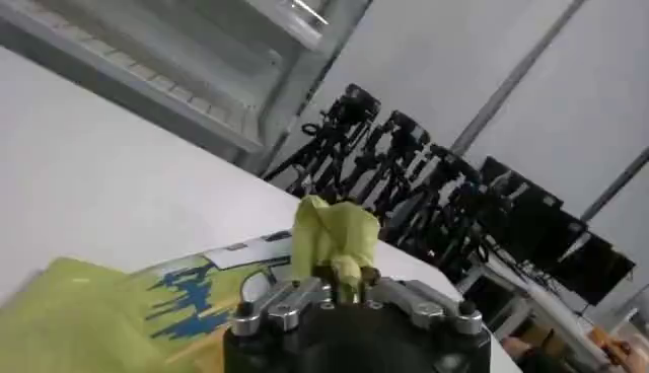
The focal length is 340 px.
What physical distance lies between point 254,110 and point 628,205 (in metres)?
2.794

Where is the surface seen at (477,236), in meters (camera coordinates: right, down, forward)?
(0.694, 0.210, 1.527)

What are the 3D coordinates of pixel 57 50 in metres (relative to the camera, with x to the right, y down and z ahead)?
(-0.884, -0.464, 1.094)

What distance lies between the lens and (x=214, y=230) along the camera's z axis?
1.357ft

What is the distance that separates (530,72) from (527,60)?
0.248ft

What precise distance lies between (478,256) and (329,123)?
88.2cm

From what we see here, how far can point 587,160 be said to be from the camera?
2.270 meters

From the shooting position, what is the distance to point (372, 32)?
1557 mm

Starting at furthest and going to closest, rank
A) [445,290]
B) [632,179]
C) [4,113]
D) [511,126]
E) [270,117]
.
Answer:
[632,179], [511,126], [270,117], [445,290], [4,113]

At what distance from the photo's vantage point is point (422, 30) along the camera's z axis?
63.63 inches

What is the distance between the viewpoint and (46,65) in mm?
1122

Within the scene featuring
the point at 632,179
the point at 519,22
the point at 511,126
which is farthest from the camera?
the point at 632,179

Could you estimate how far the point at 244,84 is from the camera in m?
1.334

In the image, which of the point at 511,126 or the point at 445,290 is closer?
the point at 445,290

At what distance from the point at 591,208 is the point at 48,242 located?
3069 millimetres

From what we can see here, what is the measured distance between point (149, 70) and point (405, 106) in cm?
122.8

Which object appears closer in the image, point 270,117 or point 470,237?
point 270,117

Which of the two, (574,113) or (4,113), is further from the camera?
(574,113)

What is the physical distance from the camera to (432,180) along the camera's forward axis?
1.504 metres

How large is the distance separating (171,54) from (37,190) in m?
1.099

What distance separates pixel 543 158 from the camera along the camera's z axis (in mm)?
2168

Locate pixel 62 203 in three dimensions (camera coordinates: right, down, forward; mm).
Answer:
(-243, 11, 306)

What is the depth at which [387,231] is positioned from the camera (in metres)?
1.613
